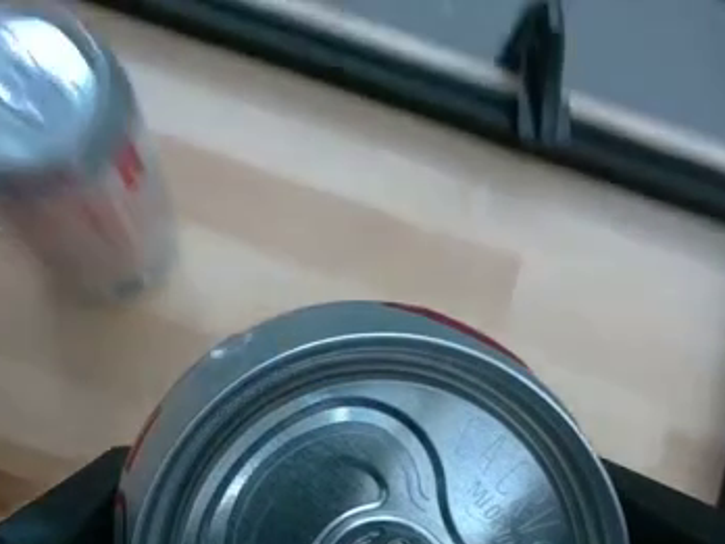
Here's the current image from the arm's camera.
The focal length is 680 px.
how much distance between gripper fingers and the can
Reply in plain English.
Straight-line range from the fingertips to the can: 3.3 centimeters.
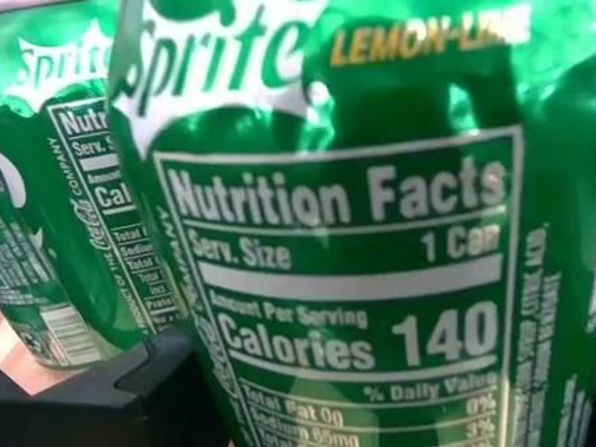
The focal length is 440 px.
how much distance between gripper fingers and the green can
Reply in plain English.
Straight-line range from the fingertips to the green can: 6.6 centimeters.
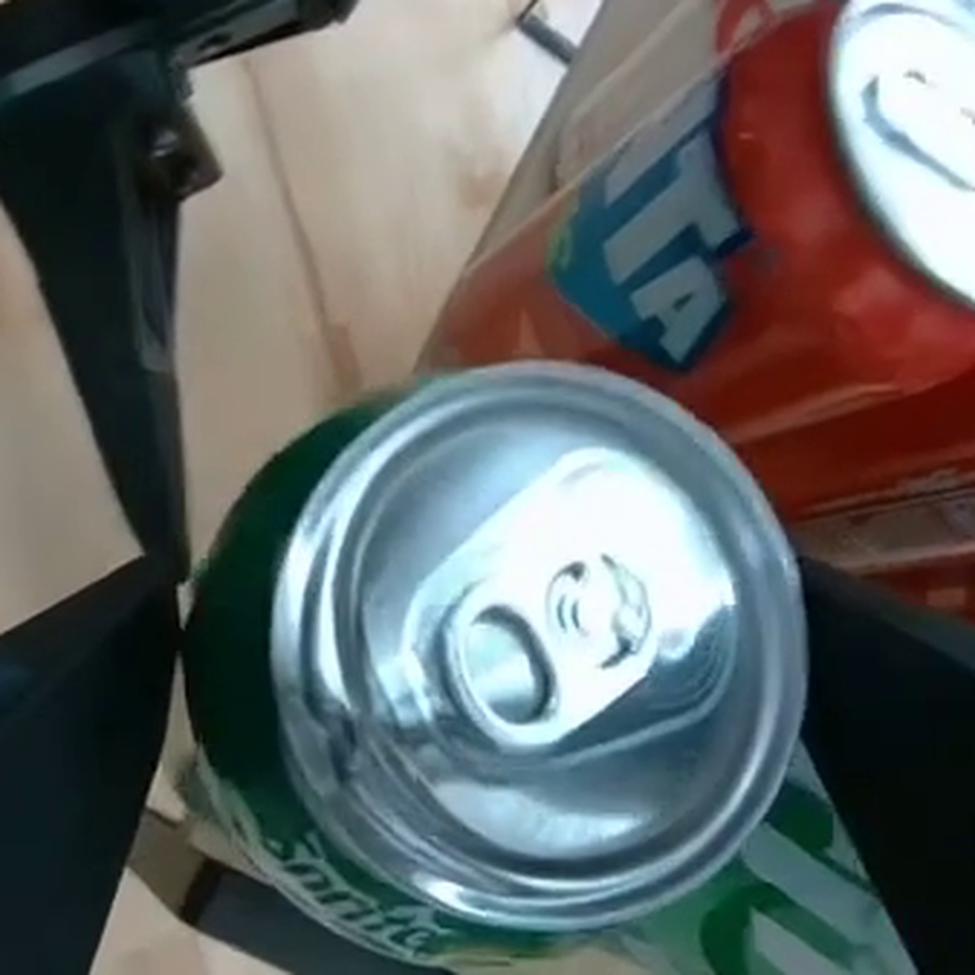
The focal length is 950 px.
how much distance between gripper fingers and the green can seen at (487, 675)
Reply in plain English.
Straight-line range from the fingertips to the green can seen at (487, 675): 2.3 centimeters.
